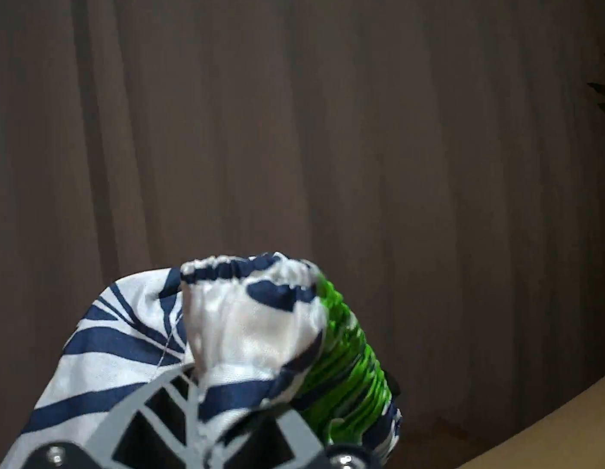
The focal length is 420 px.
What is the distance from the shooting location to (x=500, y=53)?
1.338 m

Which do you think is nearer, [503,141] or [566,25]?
[503,141]

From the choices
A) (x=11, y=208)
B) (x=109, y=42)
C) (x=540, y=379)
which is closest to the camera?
(x=11, y=208)

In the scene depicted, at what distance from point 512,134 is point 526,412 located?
891mm

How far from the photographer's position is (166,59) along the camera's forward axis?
84.4 centimetres

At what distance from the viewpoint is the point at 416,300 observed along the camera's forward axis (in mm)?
1196

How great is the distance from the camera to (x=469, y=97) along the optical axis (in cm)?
125.7

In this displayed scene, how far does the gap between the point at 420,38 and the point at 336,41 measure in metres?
0.270

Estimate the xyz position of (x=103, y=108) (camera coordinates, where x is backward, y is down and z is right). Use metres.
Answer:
(-0.757, -0.251, -0.378)

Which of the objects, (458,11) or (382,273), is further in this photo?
(458,11)

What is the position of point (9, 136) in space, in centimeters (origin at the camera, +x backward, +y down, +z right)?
(-69.4, -19.5, -54.8)

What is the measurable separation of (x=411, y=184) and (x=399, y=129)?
148mm

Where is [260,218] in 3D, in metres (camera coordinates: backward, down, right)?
(-0.953, -0.038, -0.090)

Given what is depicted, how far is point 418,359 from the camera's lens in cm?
120.3

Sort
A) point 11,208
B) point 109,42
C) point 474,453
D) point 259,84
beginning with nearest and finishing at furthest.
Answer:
point 11,208
point 109,42
point 259,84
point 474,453

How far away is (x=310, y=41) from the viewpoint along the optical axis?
105.8 centimetres

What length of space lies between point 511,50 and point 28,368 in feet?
5.258

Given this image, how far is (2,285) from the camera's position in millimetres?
672

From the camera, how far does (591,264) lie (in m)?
1.539

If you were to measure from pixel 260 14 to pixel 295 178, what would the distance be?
1.295 feet

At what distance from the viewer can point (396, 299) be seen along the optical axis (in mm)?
1166

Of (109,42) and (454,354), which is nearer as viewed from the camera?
(109,42)

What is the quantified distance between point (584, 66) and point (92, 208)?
1.807 m
